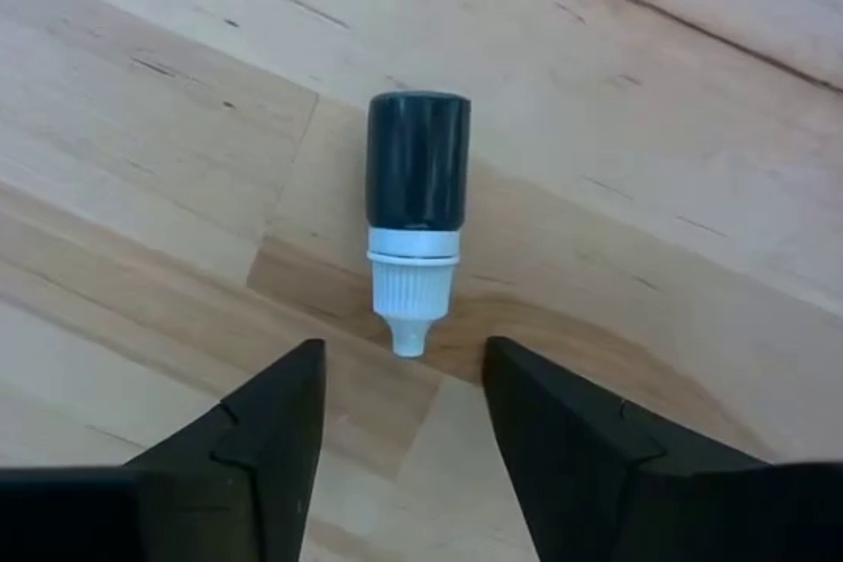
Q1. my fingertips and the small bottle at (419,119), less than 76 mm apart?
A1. yes

